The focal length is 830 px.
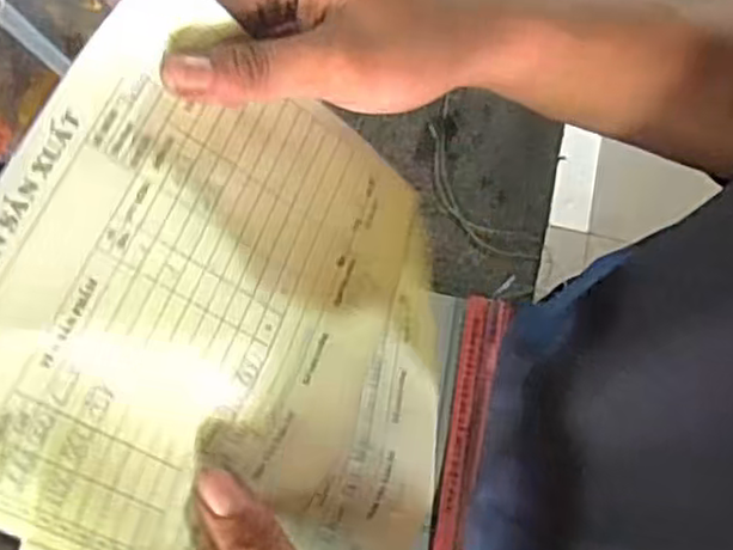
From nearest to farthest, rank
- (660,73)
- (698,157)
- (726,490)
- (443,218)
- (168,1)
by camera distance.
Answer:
(726,490) → (168,1) → (660,73) → (698,157) → (443,218)

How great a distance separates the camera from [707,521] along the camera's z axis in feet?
0.857

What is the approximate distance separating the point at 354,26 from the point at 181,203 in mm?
94

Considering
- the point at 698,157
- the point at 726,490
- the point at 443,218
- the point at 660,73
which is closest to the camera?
the point at 726,490

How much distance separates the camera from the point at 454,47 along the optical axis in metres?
0.331

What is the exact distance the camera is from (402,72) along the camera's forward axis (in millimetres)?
326

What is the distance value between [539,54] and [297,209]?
0.401 feet

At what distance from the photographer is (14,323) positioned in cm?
26.9

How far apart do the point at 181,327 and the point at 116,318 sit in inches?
0.95

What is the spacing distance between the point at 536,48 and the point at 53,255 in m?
0.211

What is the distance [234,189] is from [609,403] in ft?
0.537

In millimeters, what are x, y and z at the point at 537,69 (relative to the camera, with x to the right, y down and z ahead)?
(74, -89, 359)

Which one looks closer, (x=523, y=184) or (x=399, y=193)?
(x=399, y=193)

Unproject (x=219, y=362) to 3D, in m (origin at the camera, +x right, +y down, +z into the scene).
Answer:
(-0.055, 0.032, 0.309)

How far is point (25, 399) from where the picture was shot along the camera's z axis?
27.2 centimetres

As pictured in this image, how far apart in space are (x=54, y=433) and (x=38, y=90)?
8.61 inches

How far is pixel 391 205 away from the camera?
37.1 centimetres

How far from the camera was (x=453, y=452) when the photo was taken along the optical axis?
0.494 m

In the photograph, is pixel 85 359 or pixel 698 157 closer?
pixel 85 359

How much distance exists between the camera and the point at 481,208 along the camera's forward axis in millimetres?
566

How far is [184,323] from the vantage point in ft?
0.990

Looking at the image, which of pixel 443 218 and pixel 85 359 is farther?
pixel 443 218

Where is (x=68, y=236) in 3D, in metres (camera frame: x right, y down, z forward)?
(-0.103, -0.013, 0.282)
